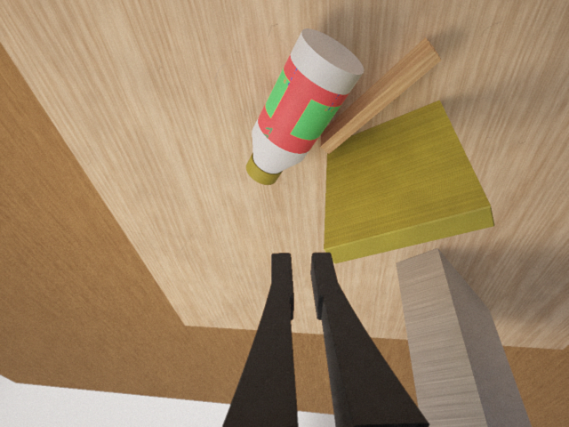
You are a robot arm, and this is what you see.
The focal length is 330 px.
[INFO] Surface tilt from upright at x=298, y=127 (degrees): 85
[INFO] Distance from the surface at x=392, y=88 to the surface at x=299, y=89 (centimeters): 6.7
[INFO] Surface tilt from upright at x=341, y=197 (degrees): 0
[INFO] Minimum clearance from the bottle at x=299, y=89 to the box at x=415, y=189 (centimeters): 1.8
